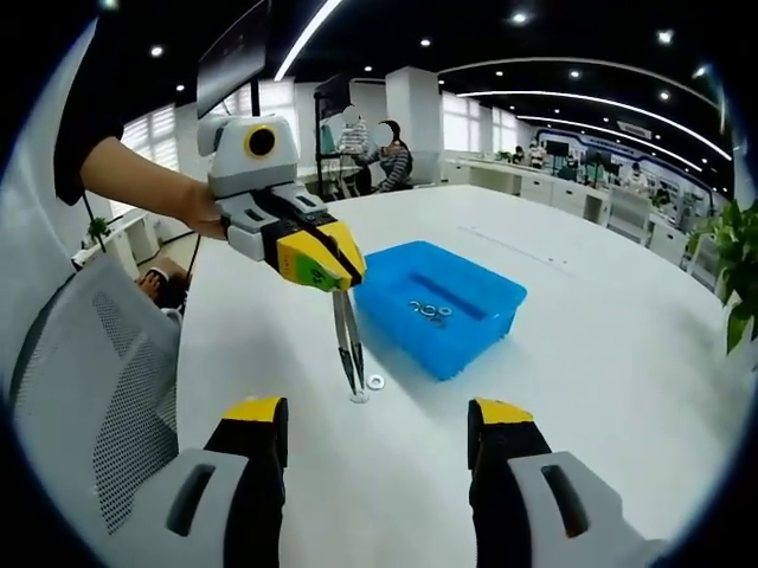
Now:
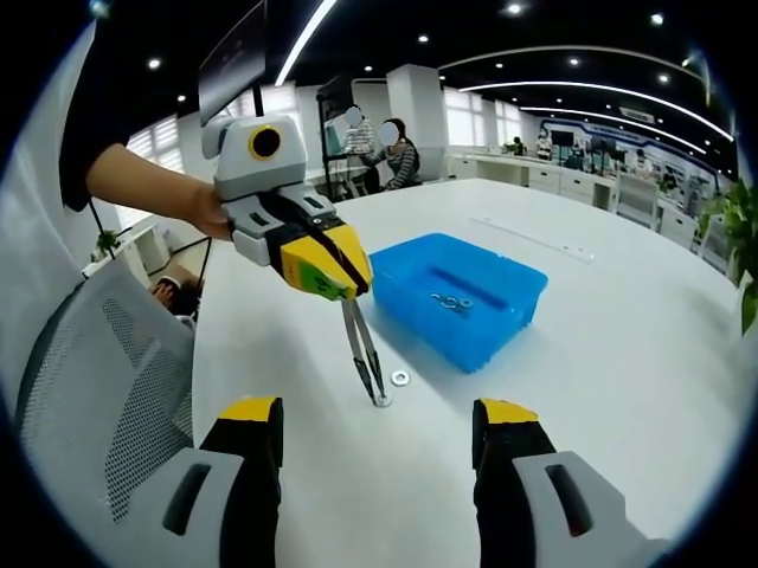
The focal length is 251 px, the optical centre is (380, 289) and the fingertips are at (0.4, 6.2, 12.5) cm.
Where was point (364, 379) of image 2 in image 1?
[347, 370]
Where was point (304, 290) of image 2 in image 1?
[299, 283]
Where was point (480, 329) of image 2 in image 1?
[457, 338]
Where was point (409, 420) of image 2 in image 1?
[385, 422]
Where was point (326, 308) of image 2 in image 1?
[311, 307]
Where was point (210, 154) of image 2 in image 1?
[205, 151]
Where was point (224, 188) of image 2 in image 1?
[218, 185]
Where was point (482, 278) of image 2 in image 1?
[462, 288]
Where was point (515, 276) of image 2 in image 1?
[495, 287]
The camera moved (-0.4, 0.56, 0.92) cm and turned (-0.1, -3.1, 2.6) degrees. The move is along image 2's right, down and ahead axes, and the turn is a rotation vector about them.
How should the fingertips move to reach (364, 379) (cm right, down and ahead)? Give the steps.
In image 1: (347, 370)
Lens distortion: small
Without the rotation = (347, 370) rotated by (0.1, 3.1, -2.6) degrees = (364, 370)
Disparity in y = 370 - 379 = -9 px, too small to triangulate
Estimated depth ≈ 15.9 cm
Right of the camera ≈ -1.0 cm
Down from the camera ≈ 6.0 cm
Offset = (right, down, depth) - fingertips = (-1.0, 6.0, 15.9) - (0.4, 6.2, 12.5) = (-1.4, -0.2, 3.4) cm
Between the fingers? no
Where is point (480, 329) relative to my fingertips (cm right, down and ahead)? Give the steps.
In image 1: (457, 338)
Lens distortion: small
Without the rotation = (457, 338) rotated by (0.1, 3.1, -2.6) degrees = (474, 335)
Disparity in x = 474 - 480 = -6 px, too small to triangulate
Estimated depth ≈ 16.4 cm
Right of the camera ≈ 7.0 cm
Down from the camera ≈ 2.8 cm
Offset = (right, down, depth) - fingertips = (7.0, 2.8, 16.4) - (0.4, 6.2, 12.5) = (6.6, -3.4, 3.9) cm
Between the fingers? no
